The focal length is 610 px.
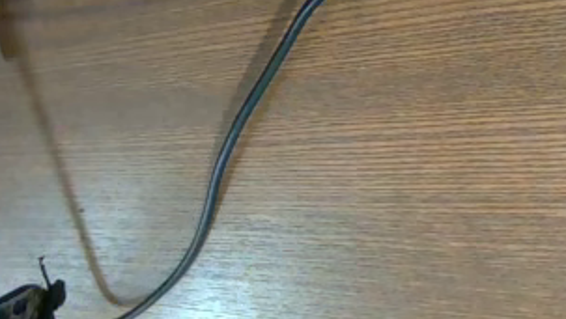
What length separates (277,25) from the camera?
25.0cm

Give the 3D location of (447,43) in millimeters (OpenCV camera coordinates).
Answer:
(61, -43, 217)

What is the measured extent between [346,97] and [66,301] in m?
0.225

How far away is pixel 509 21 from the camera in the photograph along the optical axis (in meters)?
0.204

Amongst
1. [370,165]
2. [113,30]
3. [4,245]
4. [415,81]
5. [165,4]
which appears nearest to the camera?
[415,81]

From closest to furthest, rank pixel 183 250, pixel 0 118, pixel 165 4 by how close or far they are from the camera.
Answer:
pixel 165 4
pixel 183 250
pixel 0 118

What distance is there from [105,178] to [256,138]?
9.8cm

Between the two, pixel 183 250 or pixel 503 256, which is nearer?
pixel 503 256

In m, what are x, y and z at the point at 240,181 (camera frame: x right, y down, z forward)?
(-0.019, 0.010, 0.285)

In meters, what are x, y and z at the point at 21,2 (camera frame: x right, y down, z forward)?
(-0.132, -0.081, 0.318)

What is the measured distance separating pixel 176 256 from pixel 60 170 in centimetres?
8.2

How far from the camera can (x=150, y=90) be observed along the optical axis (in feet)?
0.966

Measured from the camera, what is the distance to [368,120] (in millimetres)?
243

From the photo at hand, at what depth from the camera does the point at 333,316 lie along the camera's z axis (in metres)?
0.283

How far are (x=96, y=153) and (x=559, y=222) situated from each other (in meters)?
0.226

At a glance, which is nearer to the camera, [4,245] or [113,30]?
[113,30]

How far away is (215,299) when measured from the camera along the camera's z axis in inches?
12.44

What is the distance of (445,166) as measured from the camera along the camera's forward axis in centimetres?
23.3

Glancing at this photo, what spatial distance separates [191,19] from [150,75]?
0.038 m

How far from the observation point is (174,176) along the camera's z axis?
0.304m

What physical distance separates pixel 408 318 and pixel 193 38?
154 millimetres

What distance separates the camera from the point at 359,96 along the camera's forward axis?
0.793 feet
